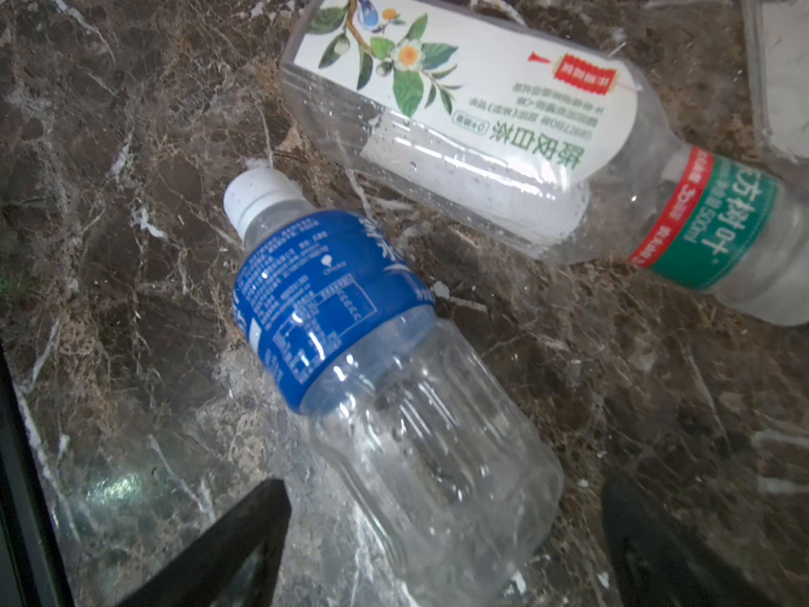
Query: Determine whether the blue-label bottle seen at (379, 368) is positioned to the right of the gripper in the frame. Yes or no?
Result: no
Query: How far forward along the gripper's axis does the blue-label bottle seen at (379, 368) sit relative to the gripper's fingertips, in cm? Just the number.
Result: 2.0
